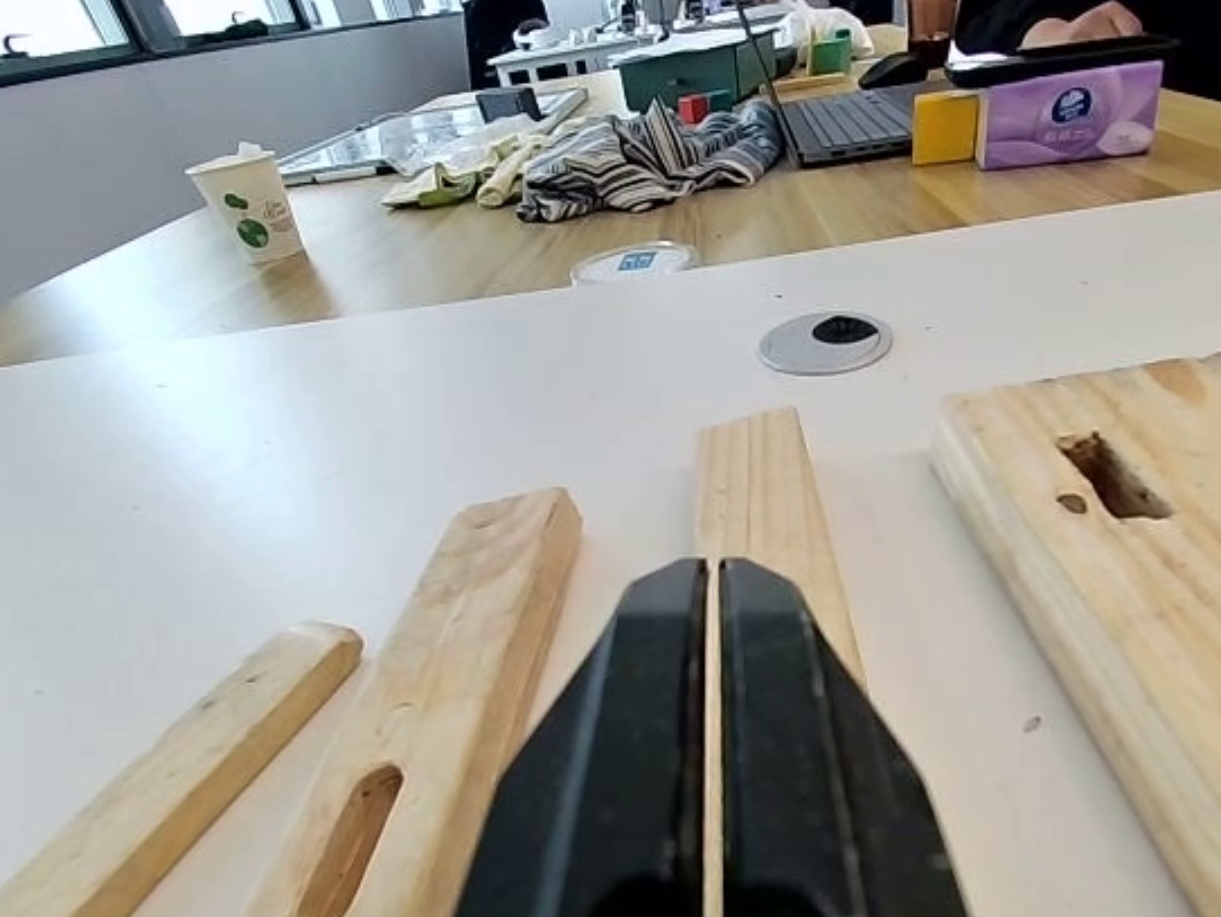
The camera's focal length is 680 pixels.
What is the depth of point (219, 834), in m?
0.156
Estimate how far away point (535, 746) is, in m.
0.064
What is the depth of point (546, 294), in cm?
40.6
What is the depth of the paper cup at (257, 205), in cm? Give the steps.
True span ≈ 5.9 cm
Opposite edges: (221, 217), (287, 196)
Apparent span = √((287 − 221)² + (217 − 196)²) = 69 px
Distance = focal length × true span / apparent span = 680 × 5.9 / 69 = 58.1 cm
